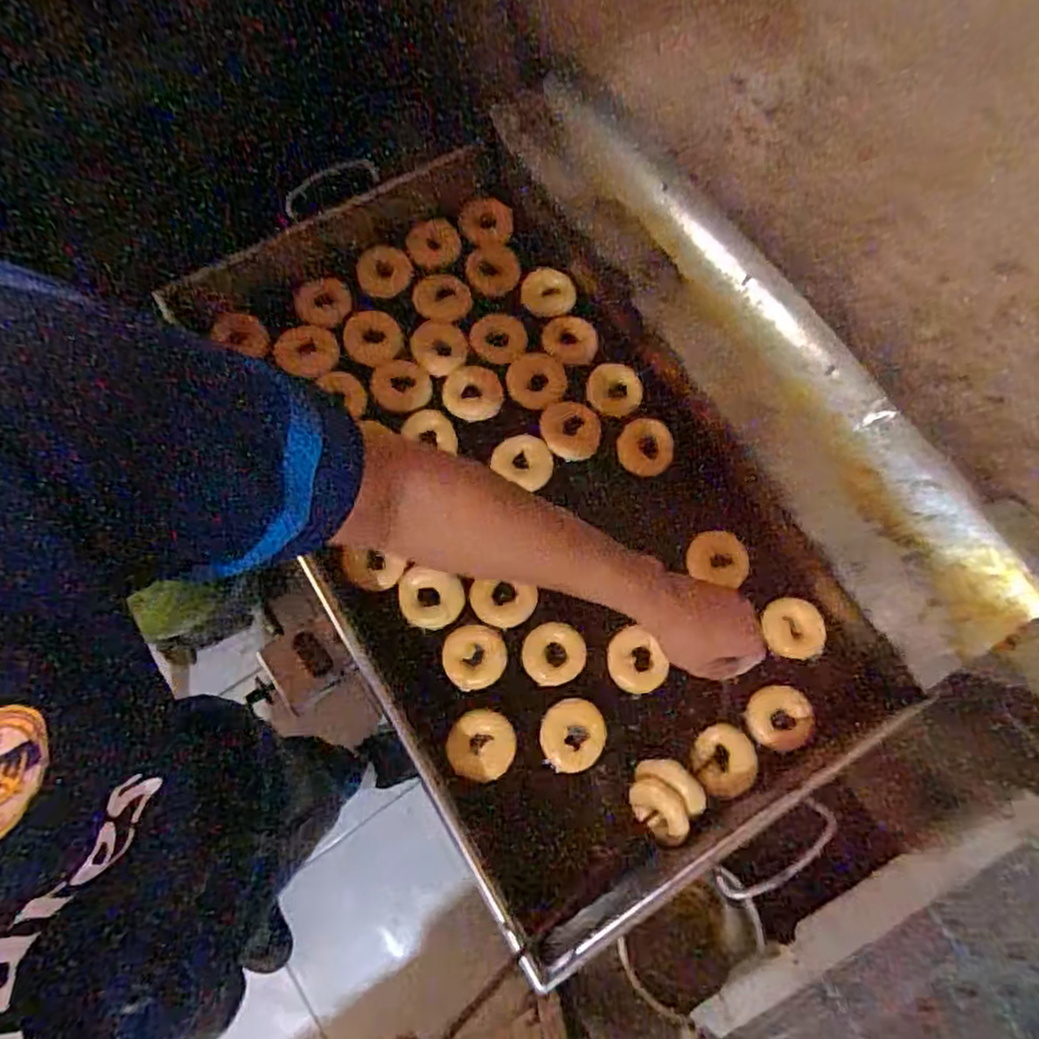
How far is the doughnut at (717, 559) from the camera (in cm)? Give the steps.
Edge pixels: (685, 559), (749, 559)
Real size ~ 7.5 cm
Size in pixels = 749 - 685 = 64 px
Focal length ~ 670 px
Distance = focal length * real size / size in pixels = 670 * 7.5 / 64 = 78.5 cm
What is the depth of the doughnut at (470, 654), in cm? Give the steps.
Edge pixels: (473, 624), (473, 692)
Real size ~ 7.6 cm
Size in pixels = 692 - 624 = 68 px
Distance = focal length * real size / size in pixels = 670 * 7.6 / 68 = 74.9 cm
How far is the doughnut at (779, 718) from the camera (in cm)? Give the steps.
Edge pixels: (743, 718), (814, 718)
Real size ~ 7.9 cm
Size in pixels = 814 - 743 = 71 px
Distance = focal length * real size / size in pixels = 670 * 7.9 / 71 = 74.5 cm
